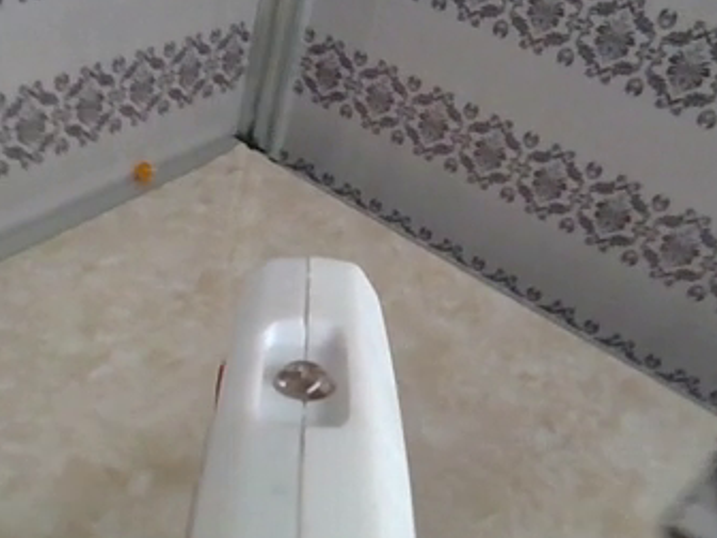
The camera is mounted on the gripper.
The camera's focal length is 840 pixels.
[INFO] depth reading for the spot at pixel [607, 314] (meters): 0.768
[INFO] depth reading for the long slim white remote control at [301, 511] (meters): 0.057
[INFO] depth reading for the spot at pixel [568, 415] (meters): 0.623
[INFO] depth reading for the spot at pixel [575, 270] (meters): 0.768
